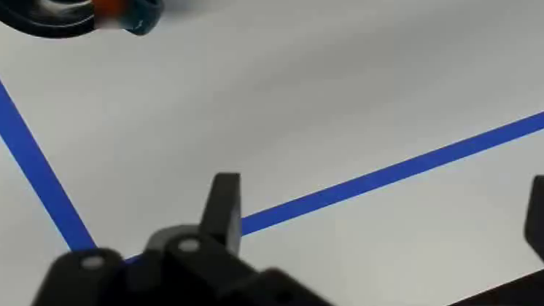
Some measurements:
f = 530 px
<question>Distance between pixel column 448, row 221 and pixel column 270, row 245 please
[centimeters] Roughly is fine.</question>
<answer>22 cm</answer>
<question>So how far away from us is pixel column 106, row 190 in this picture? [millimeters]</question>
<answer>517 mm</answer>
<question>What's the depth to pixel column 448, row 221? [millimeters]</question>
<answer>639 mm</answer>
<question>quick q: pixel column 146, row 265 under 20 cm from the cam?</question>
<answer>Yes</answer>
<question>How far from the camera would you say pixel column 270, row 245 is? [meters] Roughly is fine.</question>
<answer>0.60 m</answer>
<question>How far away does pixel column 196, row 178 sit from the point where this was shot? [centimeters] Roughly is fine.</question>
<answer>53 cm</answer>
